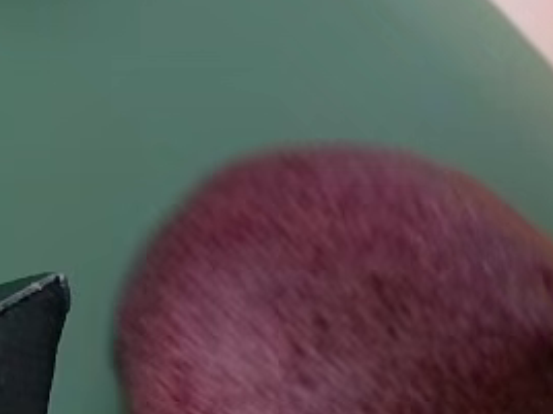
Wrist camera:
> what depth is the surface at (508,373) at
I'd say 9.1 centimetres.
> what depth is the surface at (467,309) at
I'd say 9.2 centimetres.
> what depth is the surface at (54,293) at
I'd say 9.9 centimetres.
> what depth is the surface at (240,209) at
I'd say 10.0 centimetres.
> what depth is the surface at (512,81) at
I'd say 19.1 centimetres.
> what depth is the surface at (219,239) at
I'd say 9.8 centimetres.
